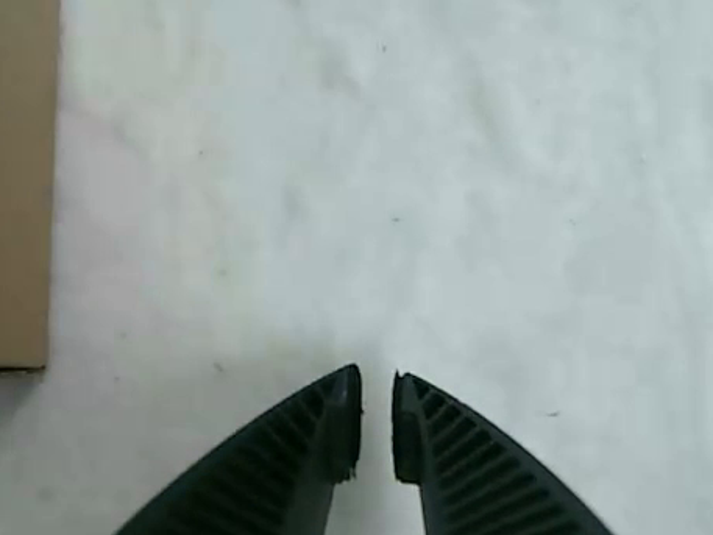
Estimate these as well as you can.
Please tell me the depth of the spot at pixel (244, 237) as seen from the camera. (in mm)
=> approx. 188 mm
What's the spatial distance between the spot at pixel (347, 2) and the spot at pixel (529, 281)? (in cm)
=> approx. 9.1 cm
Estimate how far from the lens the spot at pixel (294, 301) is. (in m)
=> approx. 0.185 m
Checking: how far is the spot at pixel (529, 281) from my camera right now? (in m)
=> approx. 0.185 m
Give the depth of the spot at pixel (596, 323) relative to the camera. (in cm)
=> approx. 18.3 cm
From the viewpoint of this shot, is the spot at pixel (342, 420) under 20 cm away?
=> yes
